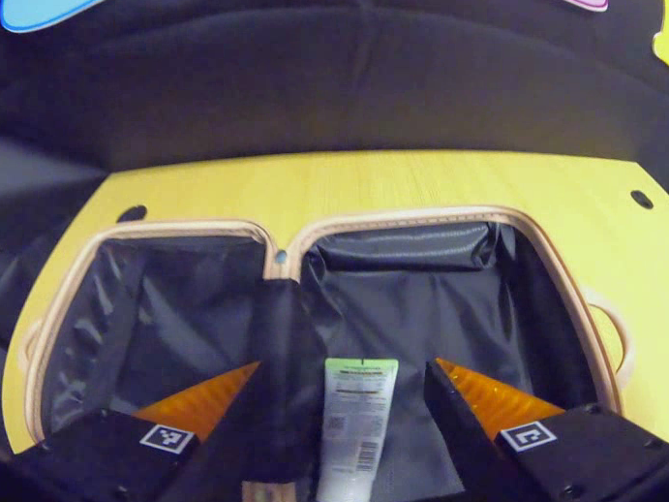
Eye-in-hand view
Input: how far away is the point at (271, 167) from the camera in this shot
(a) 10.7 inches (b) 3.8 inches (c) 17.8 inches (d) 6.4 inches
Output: c
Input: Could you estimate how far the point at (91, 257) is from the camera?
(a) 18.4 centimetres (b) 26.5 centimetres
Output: b
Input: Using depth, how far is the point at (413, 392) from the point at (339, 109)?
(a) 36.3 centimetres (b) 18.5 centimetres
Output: a
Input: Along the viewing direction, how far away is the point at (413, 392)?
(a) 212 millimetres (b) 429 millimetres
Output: a
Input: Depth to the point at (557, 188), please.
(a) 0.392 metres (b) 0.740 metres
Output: a
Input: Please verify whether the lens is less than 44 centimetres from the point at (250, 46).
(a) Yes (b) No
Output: a
